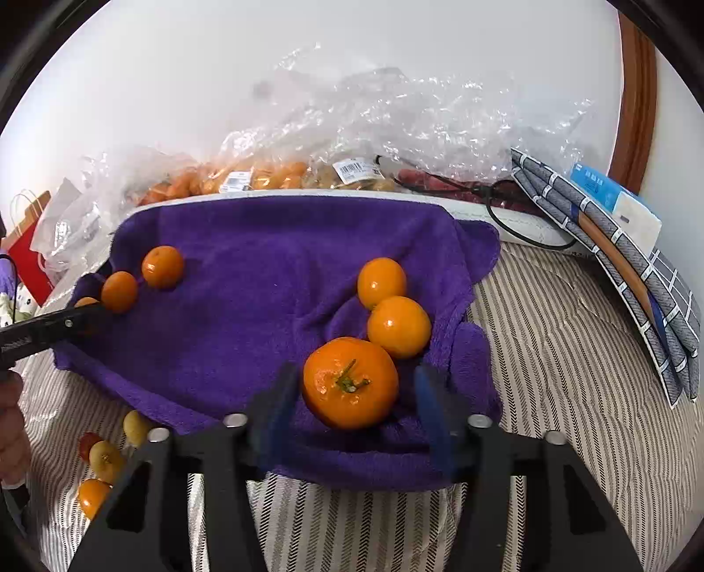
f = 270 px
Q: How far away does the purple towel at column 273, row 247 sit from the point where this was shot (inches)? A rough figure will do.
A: 9
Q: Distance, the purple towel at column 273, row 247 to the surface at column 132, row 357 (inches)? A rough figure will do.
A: 6
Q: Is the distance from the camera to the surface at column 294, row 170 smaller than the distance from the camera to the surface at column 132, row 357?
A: no
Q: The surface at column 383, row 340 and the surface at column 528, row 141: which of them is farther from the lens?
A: surface at column 528, row 141
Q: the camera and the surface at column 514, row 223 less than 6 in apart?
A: no
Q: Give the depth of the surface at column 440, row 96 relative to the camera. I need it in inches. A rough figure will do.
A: 10
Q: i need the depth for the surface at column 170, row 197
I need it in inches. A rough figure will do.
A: 12
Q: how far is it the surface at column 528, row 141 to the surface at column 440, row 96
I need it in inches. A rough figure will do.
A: 5
